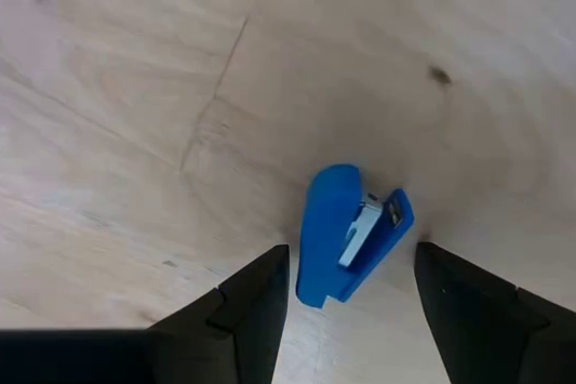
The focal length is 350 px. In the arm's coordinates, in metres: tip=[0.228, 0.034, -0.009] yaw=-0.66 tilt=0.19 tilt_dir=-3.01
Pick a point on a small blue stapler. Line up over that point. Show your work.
Small blue stapler: pixel (347, 234)
Where the gripper would land: (352, 256)
Error right in the picture ≈ -0.001 m
Error up in the picture ≈ 0.017 m
Picture right, in the arm's axes = (cos(yaw), sin(yaw)) = (cos(-0.66), sin(-0.66)) = (0.790, -0.613)
Picture up, in the arm's axes = (-sin(yaw), cos(yaw)) = (0.613, 0.790)
Move = error right × picture right + error up × picture up = -0.001 × (0.790, -0.613) + 0.017 × (0.613, 0.790) = (0.010, 0.014) m
Target = tip + move = (0.228, 0.034) + (0.010, 0.014) = (0.238, 0.048) m
Distance to move = √(0.010² + 0.014²) = 0.017 m
Already lined up (within 0.02 m)? 0.017 < 0.02, so yes
